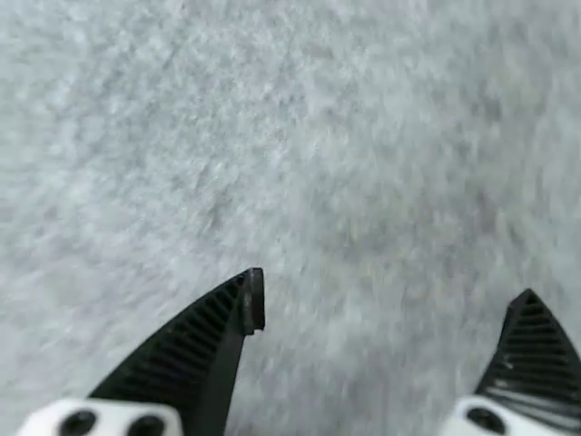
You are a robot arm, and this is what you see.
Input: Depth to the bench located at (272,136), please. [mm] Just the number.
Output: 160
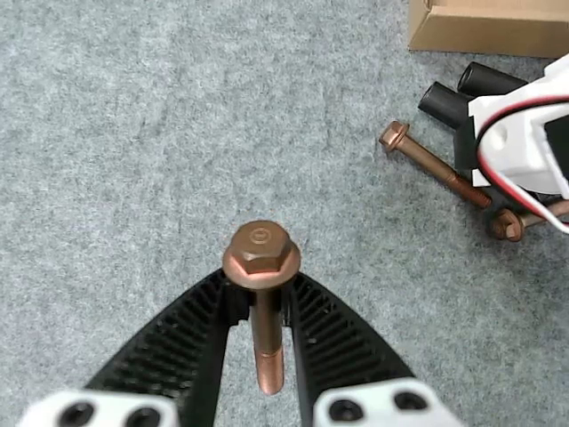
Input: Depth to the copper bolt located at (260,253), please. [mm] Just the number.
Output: 112
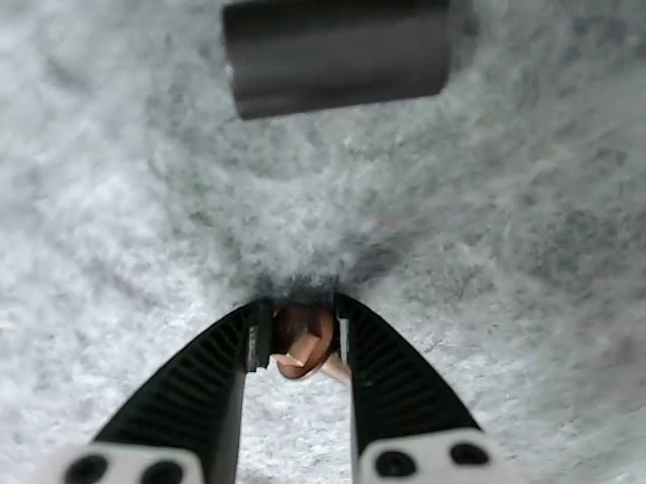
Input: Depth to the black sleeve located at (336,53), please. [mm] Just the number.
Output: 68
